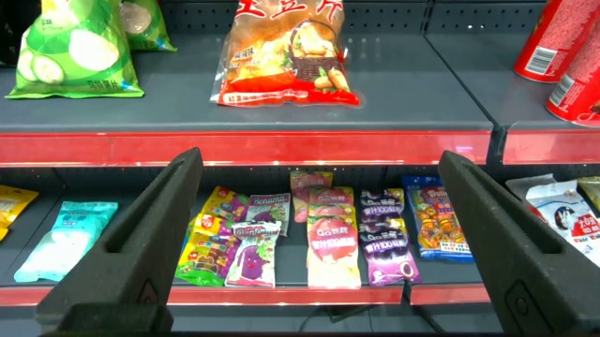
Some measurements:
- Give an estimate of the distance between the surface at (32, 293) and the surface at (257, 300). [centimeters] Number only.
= 49.0
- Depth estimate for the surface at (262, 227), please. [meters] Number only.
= 0.705
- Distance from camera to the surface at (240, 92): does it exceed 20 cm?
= Yes
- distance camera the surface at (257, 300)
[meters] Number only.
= 0.655
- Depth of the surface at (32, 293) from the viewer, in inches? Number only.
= 26.3
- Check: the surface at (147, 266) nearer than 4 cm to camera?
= No
